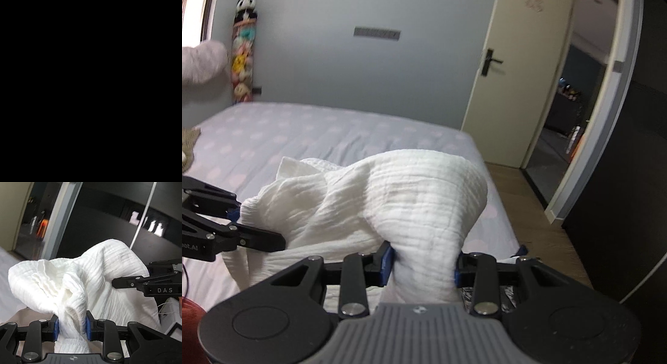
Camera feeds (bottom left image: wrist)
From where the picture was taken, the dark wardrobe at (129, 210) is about 1.405 metres away.
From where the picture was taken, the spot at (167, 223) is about 1.258 metres away.
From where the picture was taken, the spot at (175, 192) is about 1.140 metres away.
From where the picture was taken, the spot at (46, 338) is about 0.092 metres away.
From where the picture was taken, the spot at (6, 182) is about 1.376 metres away.
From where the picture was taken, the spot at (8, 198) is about 1.562 metres away.
